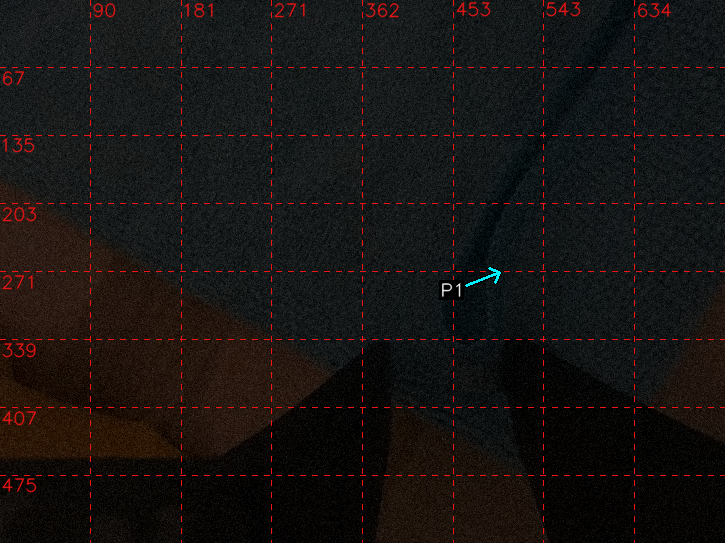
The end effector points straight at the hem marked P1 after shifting 0.5 inches to the right and 0.7 inches up.
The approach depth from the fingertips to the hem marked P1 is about 0.5 inches.
